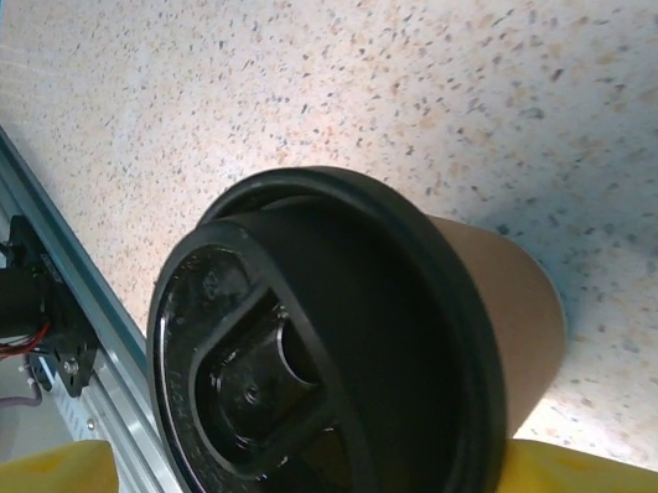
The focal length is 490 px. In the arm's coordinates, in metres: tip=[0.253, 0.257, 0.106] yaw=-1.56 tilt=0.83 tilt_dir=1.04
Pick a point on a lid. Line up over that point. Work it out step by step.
Lid: pixel (326, 368)
Where the gripper would land: (303, 463)
Error right in the picture ≈ 0.014 m
Error up in the picture ≈ 0.023 m
Picture right, in the arm's axes = (cos(yaw), sin(yaw)) = (cos(-1.56), sin(-1.56)) = (0.011, -1.000)
Picture up, in the arm's axes = (-sin(yaw), cos(yaw)) = (1.000, 0.011)
Move = error right · picture right + error up · picture up = 0.014 · (0.011, -1.000) + 0.023 · (1.000, 0.011) = (0.023, -0.014) m
Goal = tip + move = (0.253, 0.257) + (0.023, -0.014) = (0.276, 0.243) m
Distance to move = √(0.023² + (-0.014)²) = 0.027 m
Lined up before moving (within 0.02 m)? 0.027 ≥ 0.02, so no
